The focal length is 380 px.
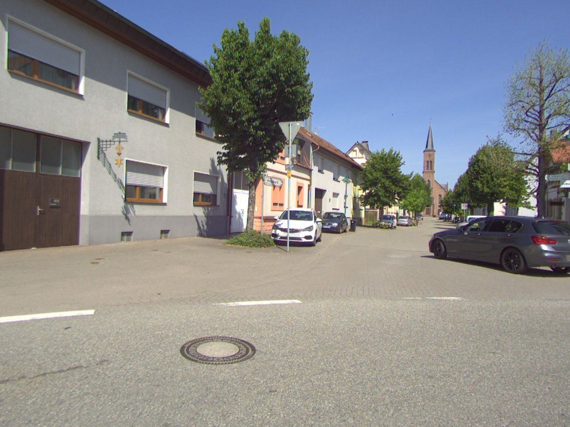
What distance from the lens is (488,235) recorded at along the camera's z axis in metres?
10.6

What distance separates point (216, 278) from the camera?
7741mm

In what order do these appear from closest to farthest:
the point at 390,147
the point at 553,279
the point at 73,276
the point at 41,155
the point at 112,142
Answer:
the point at 73,276 → the point at 553,279 → the point at 41,155 → the point at 112,142 → the point at 390,147

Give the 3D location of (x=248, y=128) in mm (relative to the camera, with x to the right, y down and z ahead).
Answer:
(-1304, -2916, 13521)

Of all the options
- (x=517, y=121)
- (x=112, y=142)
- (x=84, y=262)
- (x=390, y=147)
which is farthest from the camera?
(x=390, y=147)

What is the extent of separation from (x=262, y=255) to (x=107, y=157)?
19.9ft

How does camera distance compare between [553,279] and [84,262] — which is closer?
[84,262]

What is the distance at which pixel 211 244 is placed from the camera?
13627 millimetres

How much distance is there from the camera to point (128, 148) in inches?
520

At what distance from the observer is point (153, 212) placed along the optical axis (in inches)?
571

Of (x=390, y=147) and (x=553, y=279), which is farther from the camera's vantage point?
(x=390, y=147)

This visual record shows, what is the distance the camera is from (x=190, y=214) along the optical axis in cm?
1670

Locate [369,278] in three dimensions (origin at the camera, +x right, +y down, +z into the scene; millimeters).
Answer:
(1840, 1360, 8533)

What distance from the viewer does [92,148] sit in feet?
38.6

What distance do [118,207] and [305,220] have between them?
704cm

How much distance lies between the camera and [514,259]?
9989mm

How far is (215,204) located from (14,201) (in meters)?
9.47

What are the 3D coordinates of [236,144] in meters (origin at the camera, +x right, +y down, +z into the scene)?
(-1.88, -2.52, 14.55)

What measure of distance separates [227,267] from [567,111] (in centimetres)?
2202

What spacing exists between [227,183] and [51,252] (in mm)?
10757

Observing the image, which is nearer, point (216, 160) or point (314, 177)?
point (216, 160)

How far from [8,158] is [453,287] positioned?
1125 cm

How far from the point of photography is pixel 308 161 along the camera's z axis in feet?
102
